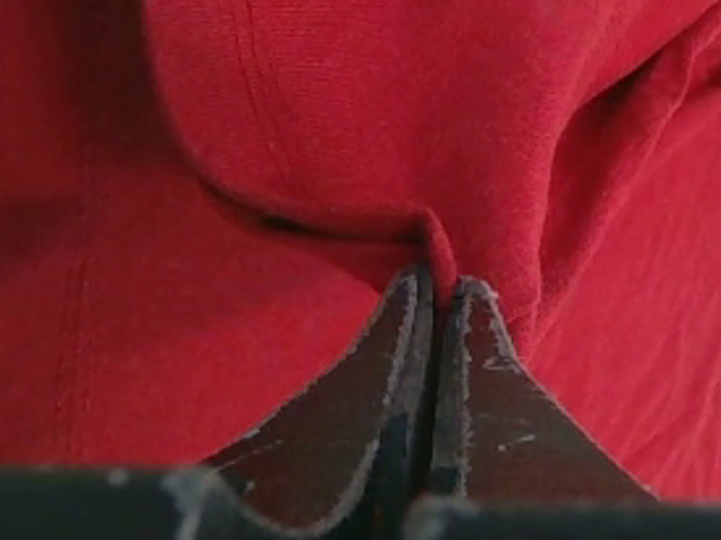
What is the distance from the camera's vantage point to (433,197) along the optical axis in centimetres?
21.8

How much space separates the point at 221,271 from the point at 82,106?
4.4 centimetres

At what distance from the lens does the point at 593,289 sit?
1.233 ft

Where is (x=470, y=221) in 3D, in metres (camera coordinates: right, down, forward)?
(0.024, -0.011, 0.220)

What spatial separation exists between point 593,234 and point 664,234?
0.11 meters

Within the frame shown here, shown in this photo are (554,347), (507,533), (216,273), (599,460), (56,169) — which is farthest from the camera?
(554,347)

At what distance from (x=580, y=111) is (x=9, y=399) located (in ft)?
0.65

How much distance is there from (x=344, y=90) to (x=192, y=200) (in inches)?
1.42

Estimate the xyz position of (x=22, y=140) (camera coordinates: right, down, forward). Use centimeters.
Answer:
(-5.3, -2.1, 17.0)

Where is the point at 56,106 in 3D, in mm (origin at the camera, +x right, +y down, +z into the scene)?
(-49, -27, 172)

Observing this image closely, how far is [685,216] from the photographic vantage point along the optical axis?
43.0 centimetres

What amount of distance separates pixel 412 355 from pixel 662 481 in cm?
40.8

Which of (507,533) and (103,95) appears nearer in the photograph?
(507,533)

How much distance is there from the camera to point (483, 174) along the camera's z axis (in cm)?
22.0

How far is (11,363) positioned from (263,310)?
0.05m

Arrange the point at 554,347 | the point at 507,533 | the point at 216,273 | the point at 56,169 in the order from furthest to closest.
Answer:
the point at 554,347
the point at 216,273
the point at 56,169
the point at 507,533

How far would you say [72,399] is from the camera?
0.628 ft

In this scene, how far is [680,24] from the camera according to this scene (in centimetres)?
32.7

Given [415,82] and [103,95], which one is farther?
[415,82]

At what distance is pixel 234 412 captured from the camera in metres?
0.22

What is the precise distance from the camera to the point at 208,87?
0.18 m

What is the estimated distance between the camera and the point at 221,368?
0.697ft
